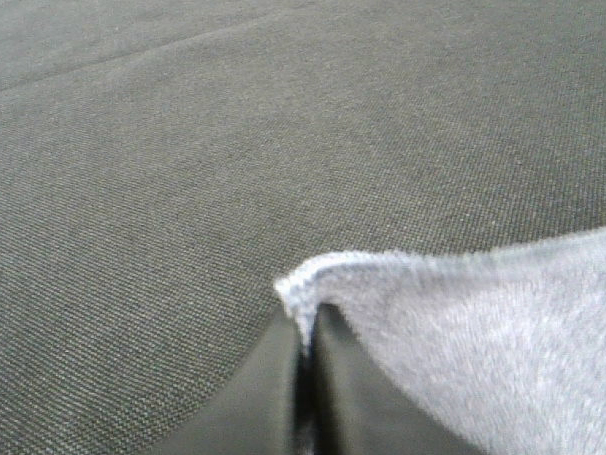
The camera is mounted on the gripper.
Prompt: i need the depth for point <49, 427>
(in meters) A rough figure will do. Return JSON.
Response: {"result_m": 0.18}

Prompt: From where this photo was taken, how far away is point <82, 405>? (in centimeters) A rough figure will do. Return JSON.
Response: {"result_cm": 19}

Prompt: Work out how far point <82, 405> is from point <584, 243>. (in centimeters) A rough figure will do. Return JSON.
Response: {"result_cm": 20}

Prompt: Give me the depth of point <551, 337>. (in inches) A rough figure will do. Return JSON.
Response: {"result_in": 7}

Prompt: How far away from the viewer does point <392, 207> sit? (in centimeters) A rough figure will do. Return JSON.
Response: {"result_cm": 22}

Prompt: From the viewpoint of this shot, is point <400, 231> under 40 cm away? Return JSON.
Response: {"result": true}

